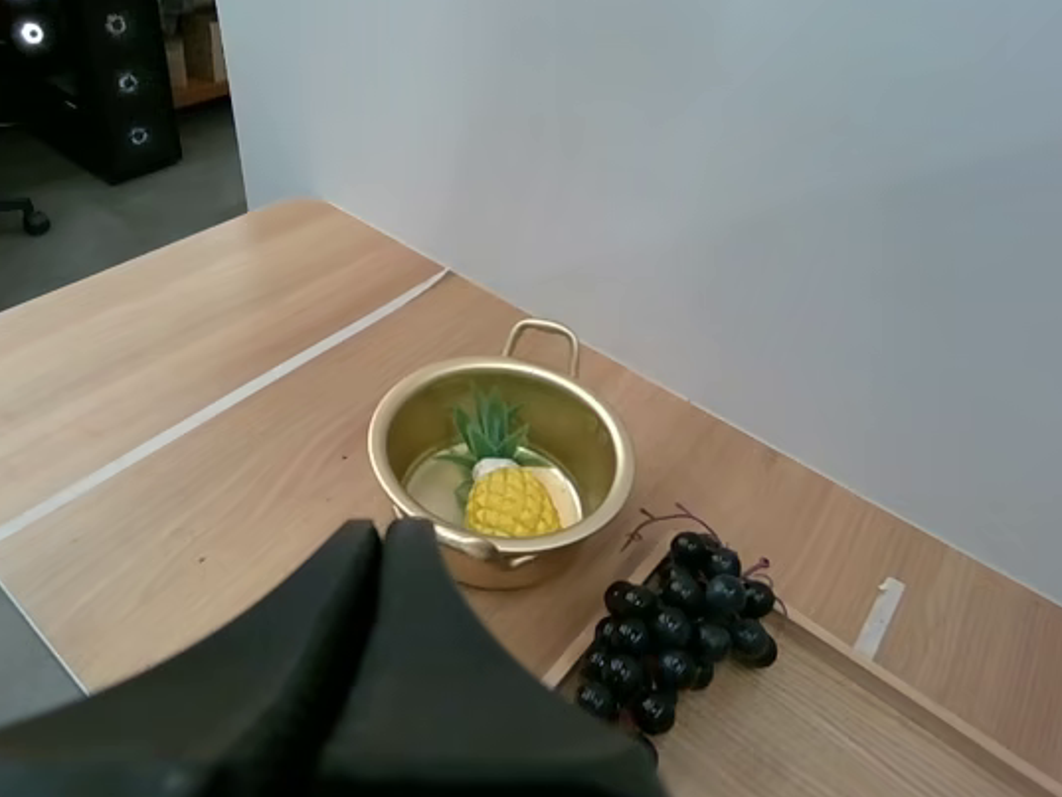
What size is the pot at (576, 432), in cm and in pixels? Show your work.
Real span ≈ 15.7 cm
Edges: (455, 361), (559, 570)
Apparent span = √((559 − 455)² + (570 − 361)²) = 233 px
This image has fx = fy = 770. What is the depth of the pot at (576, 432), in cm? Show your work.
Depth = focal length × real span ÷ apparent span = 770 × 15.7 ÷ 233 = 51.9 cm
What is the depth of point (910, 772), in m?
0.402
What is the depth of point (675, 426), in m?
0.609
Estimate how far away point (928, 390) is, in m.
0.497
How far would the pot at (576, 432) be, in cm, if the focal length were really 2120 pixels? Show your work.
Depth = focal length × real span ÷ apparent span = 2120 × 15.7 ÷ 233 = 142.8 cm
